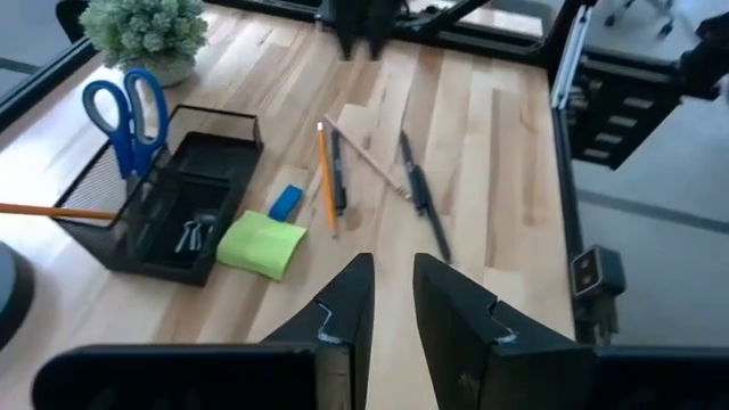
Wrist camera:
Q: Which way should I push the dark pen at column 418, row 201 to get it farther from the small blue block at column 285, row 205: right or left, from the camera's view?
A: right
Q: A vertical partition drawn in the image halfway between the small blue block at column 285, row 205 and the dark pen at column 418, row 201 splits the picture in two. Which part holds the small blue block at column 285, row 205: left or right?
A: left
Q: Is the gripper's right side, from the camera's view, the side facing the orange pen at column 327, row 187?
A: no
